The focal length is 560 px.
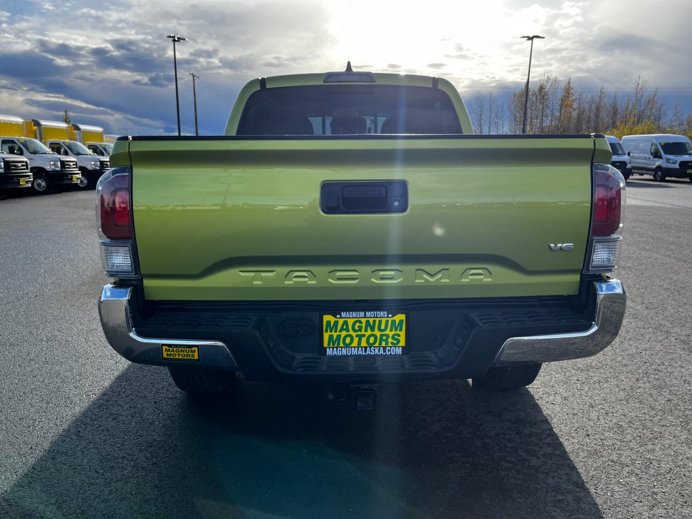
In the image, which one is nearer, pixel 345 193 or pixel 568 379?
pixel 345 193

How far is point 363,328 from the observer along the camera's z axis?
2.56 meters

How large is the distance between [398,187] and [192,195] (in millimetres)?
899

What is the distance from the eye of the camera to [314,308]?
257cm

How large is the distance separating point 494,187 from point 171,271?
4.90 ft

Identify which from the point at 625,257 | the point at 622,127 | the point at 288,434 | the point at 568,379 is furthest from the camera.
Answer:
the point at 622,127

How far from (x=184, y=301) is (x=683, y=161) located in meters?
31.2

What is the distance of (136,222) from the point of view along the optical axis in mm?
2469

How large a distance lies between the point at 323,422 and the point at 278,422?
25 centimetres

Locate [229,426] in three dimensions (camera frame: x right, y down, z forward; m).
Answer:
(-0.65, 0.94, 3.14)

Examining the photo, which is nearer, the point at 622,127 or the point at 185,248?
the point at 185,248

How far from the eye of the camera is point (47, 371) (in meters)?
3.98

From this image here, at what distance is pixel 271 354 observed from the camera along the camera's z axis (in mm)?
2506

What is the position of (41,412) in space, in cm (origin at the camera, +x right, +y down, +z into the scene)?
(-182, 91, 334)

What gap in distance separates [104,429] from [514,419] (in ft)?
7.62

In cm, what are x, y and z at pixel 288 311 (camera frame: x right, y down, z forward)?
(-26, 24, 257)

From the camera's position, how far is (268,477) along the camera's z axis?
2631mm

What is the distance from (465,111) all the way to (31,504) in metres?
3.84

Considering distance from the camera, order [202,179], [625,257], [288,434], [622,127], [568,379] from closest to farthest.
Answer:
[202,179], [288,434], [568,379], [625,257], [622,127]

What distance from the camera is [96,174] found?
26.2 metres

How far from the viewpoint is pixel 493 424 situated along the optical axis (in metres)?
3.19

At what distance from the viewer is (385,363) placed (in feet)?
8.38

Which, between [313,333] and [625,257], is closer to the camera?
[313,333]
